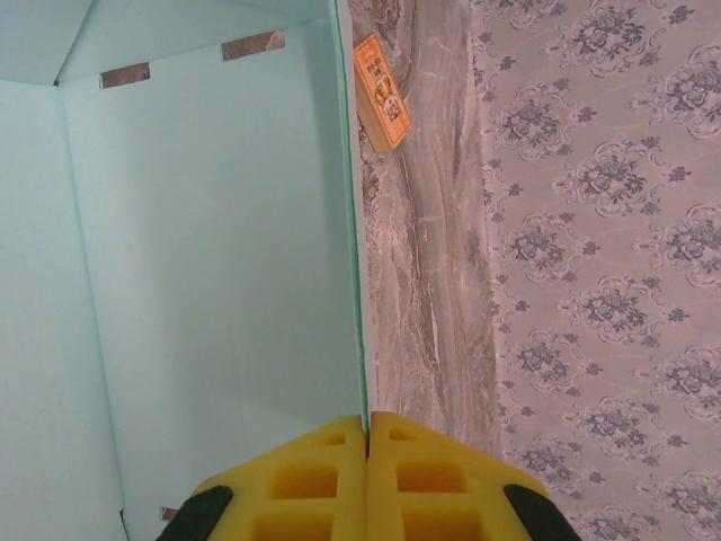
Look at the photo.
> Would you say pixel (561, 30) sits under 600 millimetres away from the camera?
yes
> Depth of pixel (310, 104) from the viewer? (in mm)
~109 millimetres
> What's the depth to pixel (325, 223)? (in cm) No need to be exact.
~11 centimetres
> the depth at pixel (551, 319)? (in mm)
~427 millimetres
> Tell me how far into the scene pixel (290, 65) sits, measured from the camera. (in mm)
~109 millimetres
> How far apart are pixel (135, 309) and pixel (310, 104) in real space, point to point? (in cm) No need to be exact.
~9 centimetres
